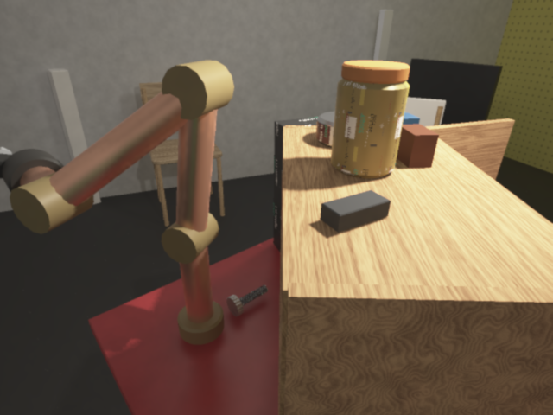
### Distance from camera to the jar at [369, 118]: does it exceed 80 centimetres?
no

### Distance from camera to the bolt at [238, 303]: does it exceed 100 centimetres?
no

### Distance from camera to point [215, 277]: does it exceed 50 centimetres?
yes

